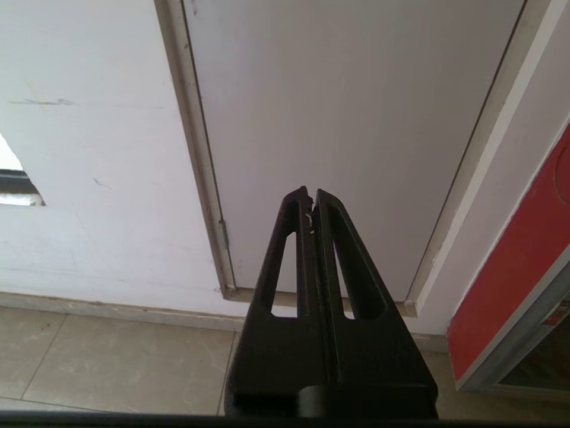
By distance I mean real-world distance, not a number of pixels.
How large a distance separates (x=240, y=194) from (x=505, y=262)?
0.58m

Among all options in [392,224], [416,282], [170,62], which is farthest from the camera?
[416,282]

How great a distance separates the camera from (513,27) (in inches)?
22.75

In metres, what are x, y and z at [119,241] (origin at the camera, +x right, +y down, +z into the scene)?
(-0.436, 0.070, 1.008)

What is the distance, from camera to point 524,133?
0.66m

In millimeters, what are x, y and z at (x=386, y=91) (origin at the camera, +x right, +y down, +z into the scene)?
(175, -212, 671)

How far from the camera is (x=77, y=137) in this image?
0.77 meters

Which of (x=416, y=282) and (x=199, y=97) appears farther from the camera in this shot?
(x=416, y=282)

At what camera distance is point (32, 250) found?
1092mm

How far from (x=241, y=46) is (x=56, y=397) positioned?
1146 mm

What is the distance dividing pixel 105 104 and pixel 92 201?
0.29 meters

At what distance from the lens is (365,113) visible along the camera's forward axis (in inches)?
27.79

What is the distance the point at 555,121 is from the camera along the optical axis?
2.094ft

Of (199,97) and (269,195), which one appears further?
(269,195)

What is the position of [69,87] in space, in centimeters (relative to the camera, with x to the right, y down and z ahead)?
(-39.1, -23.0, 69.1)

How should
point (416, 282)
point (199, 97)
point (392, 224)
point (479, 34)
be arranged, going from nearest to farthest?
point (479, 34), point (199, 97), point (392, 224), point (416, 282)

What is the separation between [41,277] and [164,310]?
39.2 centimetres

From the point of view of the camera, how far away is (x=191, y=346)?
1.24m

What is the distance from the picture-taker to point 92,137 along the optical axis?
76.7 cm

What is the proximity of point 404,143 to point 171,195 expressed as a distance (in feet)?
1.66

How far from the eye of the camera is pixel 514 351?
0.82 metres

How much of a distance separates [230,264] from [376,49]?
2.256 feet

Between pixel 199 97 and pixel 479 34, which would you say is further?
pixel 199 97
